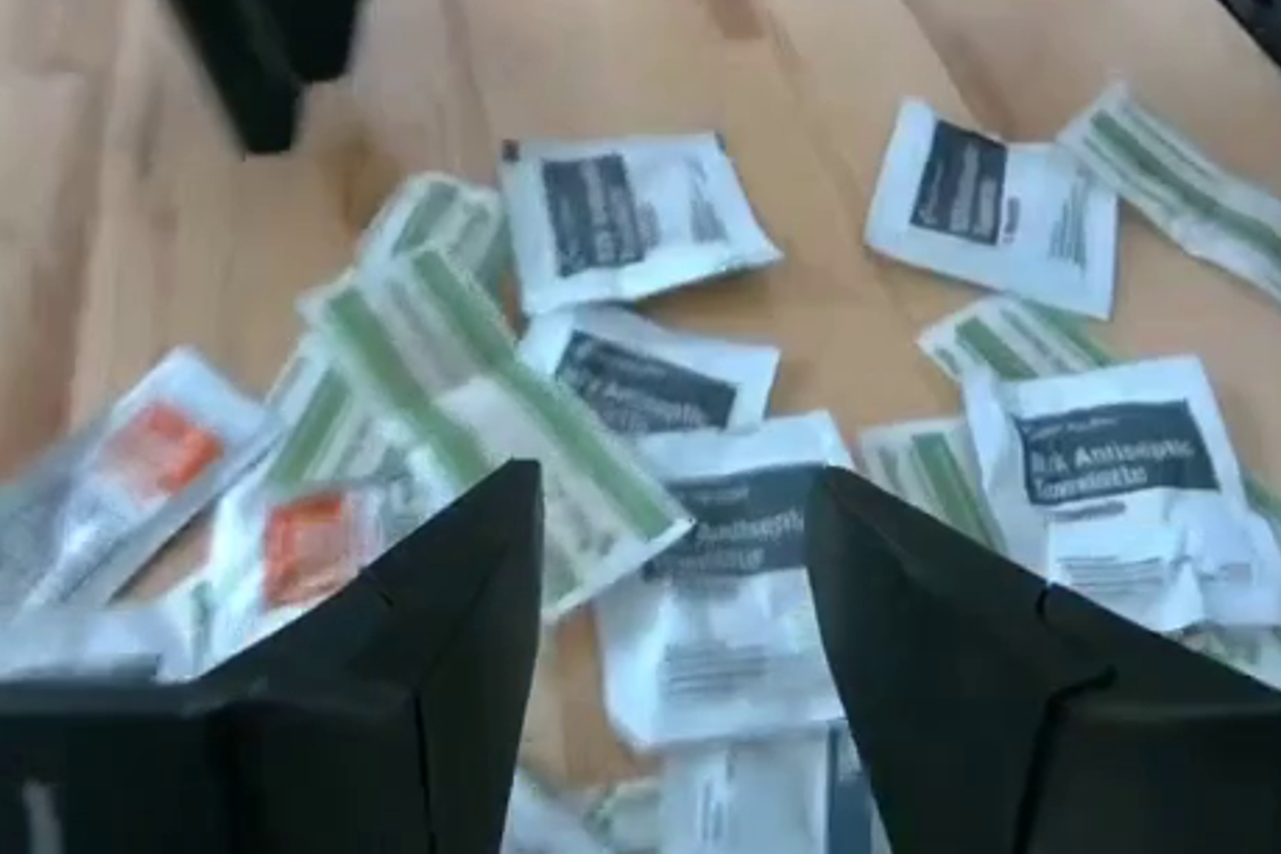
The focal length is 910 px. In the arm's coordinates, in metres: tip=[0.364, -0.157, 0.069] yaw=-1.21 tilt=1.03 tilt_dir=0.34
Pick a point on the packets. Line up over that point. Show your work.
Packets: pixel (632, 213)
Spot straight below the gripper: (659, 673)
Offset right in the picture ≈ -0.004 m
Offset up in the picture ≈ 0.104 m
Picture right, in the arm's axes = (cos(yaw), sin(yaw)) = (cos(-1.21), sin(-1.21)) = (0.353, -0.936)
Picture up, in the arm's axes = (-sin(yaw), cos(yaw)) = (0.936, 0.353)
Move = offset right * picture right + offset up * picture up = -0.004 * (0.353, -0.936) + 0.104 * (0.936, 0.353) = (0.096, 0.040) m
Goal = tip + move = (0.364, -0.157) + (0.096, 0.040) = (0.460, -0.117) m
Length of the move = sqrt(0.096^2 + 0.040^2) = 0.104 m
Lined up before the move (within 0.02 m)? 0.104 >= 0.02, so no
